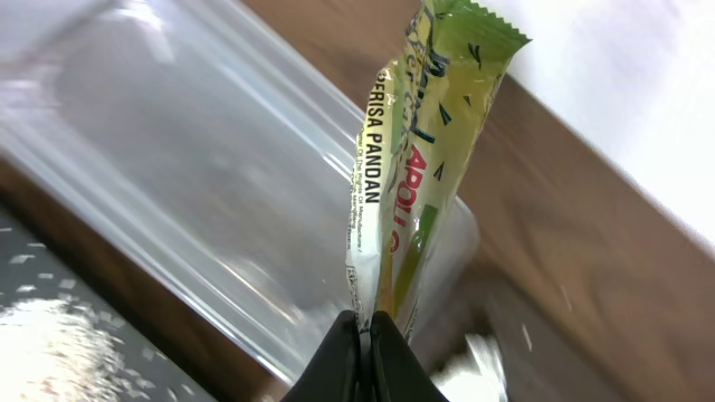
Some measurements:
**Need depth of the spot at (558, 55) from the camera.**
304 millimeters

**Need depth of the spot at (688, 169) from the camera.**
311 millimeters

**Need depth of the spot at (289, 114) from the camera.**
298 millimeters

**Need depth of the spot at (206, 316) from the camera.**
267 millimeters

**Need depth of the spot at (135, 273) from the camera.**
263 millimeters

**Need depth of the spot at (162, 69) from the camera.**
285 millimeters

**distance camera the spot at (589, 97)**
313 millimeters

